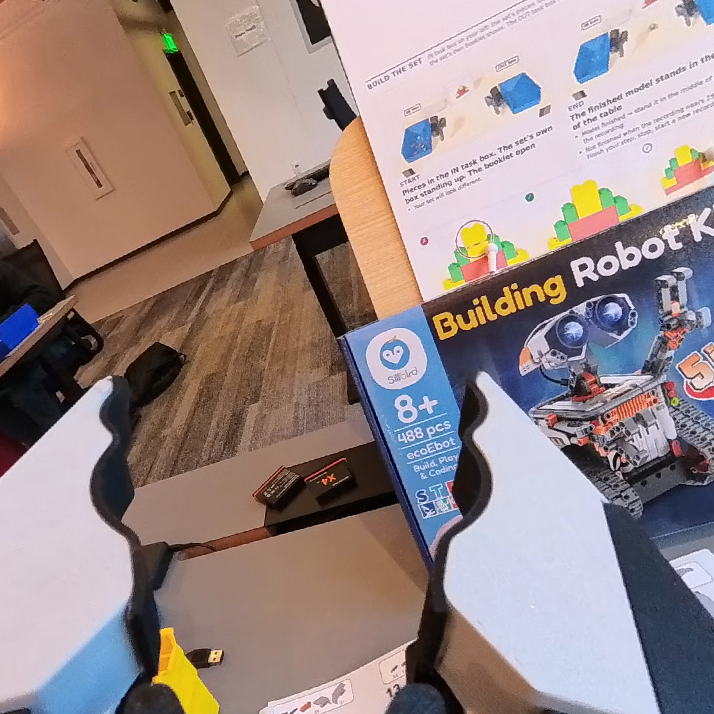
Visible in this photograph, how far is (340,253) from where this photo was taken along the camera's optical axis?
376.3 cm

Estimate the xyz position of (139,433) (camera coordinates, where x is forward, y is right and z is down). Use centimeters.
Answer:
(257.3, -116.3, 42.0)

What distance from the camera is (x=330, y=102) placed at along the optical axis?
2.337m

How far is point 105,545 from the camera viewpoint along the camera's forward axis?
0.073 metres

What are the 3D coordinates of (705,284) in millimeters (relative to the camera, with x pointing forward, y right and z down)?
(376, 223, -42)

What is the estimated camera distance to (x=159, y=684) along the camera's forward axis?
0.055 metres

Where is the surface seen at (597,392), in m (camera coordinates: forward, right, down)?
(0.385, 0.165, 0.030)

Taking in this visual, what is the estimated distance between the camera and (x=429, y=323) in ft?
1.276

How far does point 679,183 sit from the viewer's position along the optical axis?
446 mm

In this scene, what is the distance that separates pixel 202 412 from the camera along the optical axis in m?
2.512

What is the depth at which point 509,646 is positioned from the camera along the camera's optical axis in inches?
2.53

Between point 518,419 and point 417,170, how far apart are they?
373mm

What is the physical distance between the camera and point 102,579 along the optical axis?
0.221 feet

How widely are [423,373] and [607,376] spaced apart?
12.5 centimetres

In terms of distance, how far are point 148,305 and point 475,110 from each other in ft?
15.687
